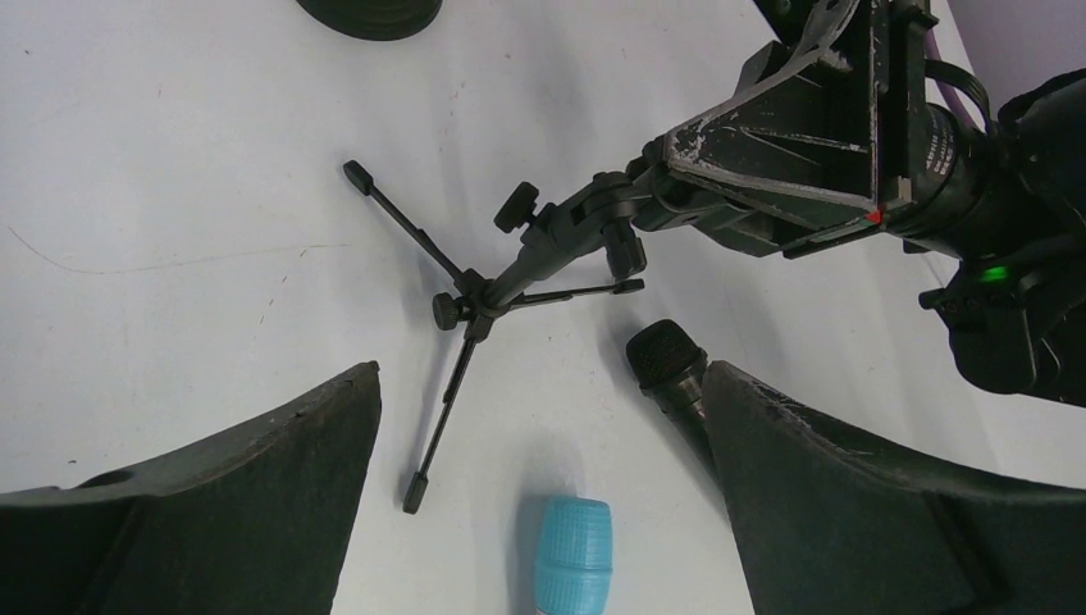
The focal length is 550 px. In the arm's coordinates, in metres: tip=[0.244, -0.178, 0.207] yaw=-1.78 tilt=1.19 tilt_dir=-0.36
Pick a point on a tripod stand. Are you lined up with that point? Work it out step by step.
Tripod stand: pixel (582, 224)
Spot straight below the gripper: (429, 430)
Gap right in the image ~ 0.022 m
Gap up in the image ~ 0.058 m
Image right, in the arm's axes = (cos(yaw), sin(yaw)) = (cos(-1.78), sin(-1.78)) = (-0.208, -0.978)
Image up, in the arm's axes = (-sin(yaw), cos(yaw)) = (0.978, -0.208)
Move = gap right * image right + gap up * image up = 0.022 * (-0.208, -0.978) + 0.058 * (0.978, -0.208) = (0.052, -0.034) m
Goal = tip + move = (0.244, -0.178) + (0.052, -0.034) = (0.296, -0.212) m
Length of the move = sqrt(0.052**2 + (-0.034)**2) = 0.062 m
Lined up (within 0.02 m)? 0.062 >= 0.02, so no
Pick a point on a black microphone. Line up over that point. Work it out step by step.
Black microphone: pixel (669, 361)
Spot straight below the gripper: (429, 430)
Gap right in the image ~ 0.143 m
Gap up in the image ~ 0.044 m
Image right, in the arm's axes = (cos(yaw), sin(yaw)) = (cos(-1.78), sin(-1.78)) = (-0.208, -0.978)
Image up, in the arm's axes = (-sin(yaw), cos(yaw)) = (0.978, -0.208)
Move = gap right * image right + gap up * image up = 0.143 * (-0.208, -0.978) + 0.044 * (0.978, -0.208) = (0.013, -0.149) m
Goal = tip + move = (0.244, -0.178) + (0.013, -0.149) = (0.257, -0.327) m
Length of the move = sqrt(0.013**2 + (-0.149)**2) = 0.150 m
Lined up to begin with (within 0.02 m)? 0.150 >= 0.02, so no
